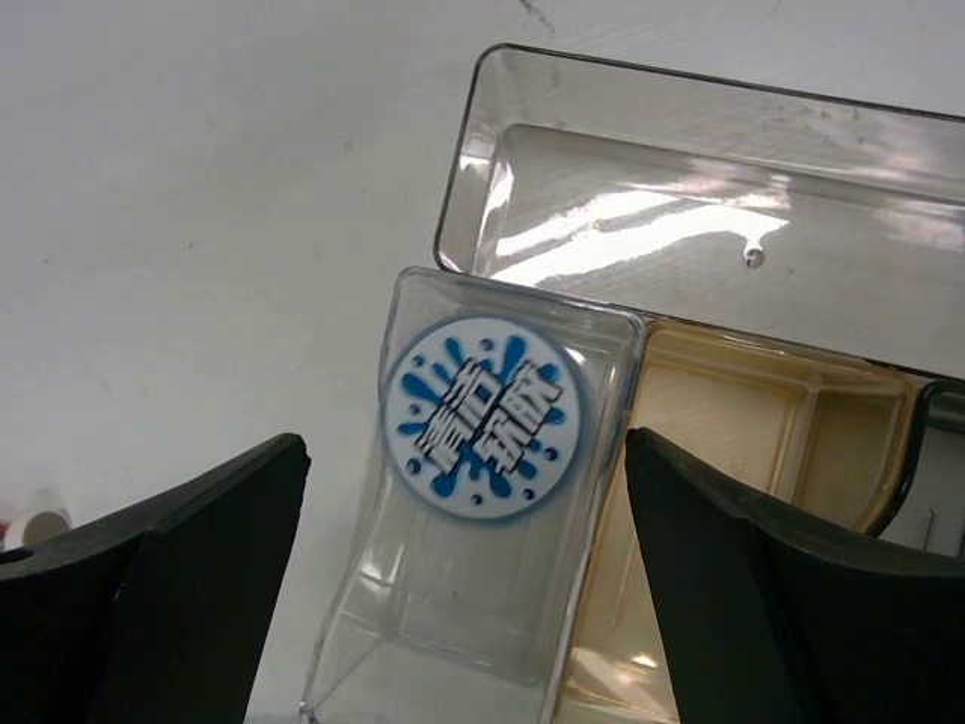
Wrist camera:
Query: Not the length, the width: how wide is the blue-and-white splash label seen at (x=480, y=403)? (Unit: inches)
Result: To grasp the blue-and-white splash label seen at (x=480, y=403), the gripper must open about 2.4 inches.
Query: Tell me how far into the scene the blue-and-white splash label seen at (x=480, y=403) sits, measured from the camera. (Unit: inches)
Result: The blue-and-white splash label seen at (x=480, y=403) lies at roughly 7.0 inches from the camera.
